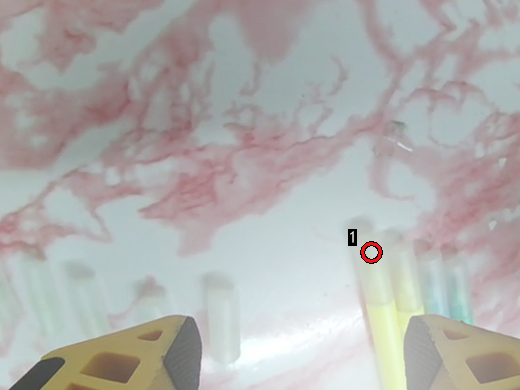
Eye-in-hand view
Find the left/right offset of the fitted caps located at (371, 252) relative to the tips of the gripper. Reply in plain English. The sideways correction needed to align the end effector with the fitted caps located at (371, 252) is 30 millimeters to the right.
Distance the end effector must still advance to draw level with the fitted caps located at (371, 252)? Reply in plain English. The forward distance from the fingertips along the gripper's axis to the fitted caps located at (371, 252) is 83 millimeters.
